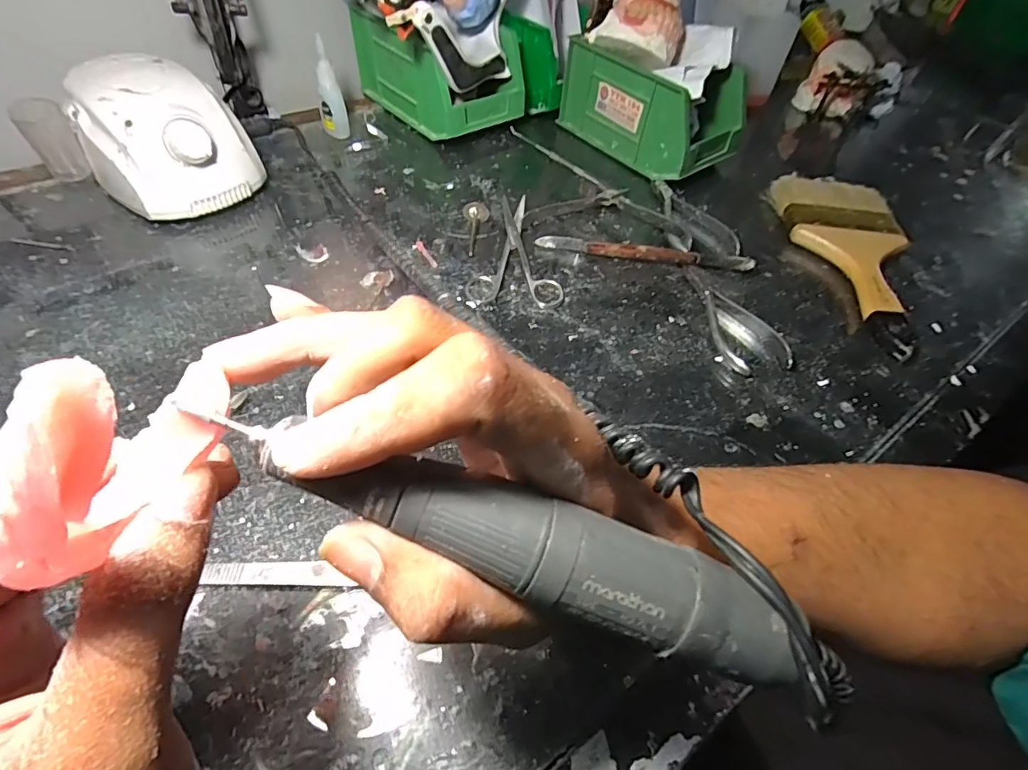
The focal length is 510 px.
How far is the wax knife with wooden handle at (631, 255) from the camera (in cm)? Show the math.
Edges: (535, 241), (755, 266)
Physical span across the view ≈ 18.0 cm
Span in pixels = √((755 − 535)² + (266 − 241)²) = 221 px
Distance from the camera = focal length × physical span / span in pixels = 510 × 18.0 / 221 = 41.5 cm
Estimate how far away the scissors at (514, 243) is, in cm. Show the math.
Edges: (504, 195), (553, 308)
Physical span across the view ≈ 10.1 cm
Span in pixels = √((553 − 504)² + (308 − 195)²) = 123 px
Distance from the camera = focal length × physical span / span in pixels = 510 × 10.1 / 123 = 41.9 cm
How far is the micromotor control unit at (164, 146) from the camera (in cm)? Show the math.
Edges: (125, 52), (200, 217)
Physical span across the view ≈ 14.5 cm
Span in pixels = √((200 − 125)² + (217 − 52)²) = 181 px
Distance from the camera = focal length × physical span / span in pixels = 510 × 14.5 / 181 = 40.9 cm
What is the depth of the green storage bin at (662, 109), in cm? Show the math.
Edges: (561, 91), (744, 126)
Physical span across the view ≈ 19.0 cm
Span in pixels = √((744 − 561)² + (126 − 91)²) = 186 px
Distance from the camera = focal length × physical span / span in pixels = 510 × 19.0 / 186 = 52.1 cm
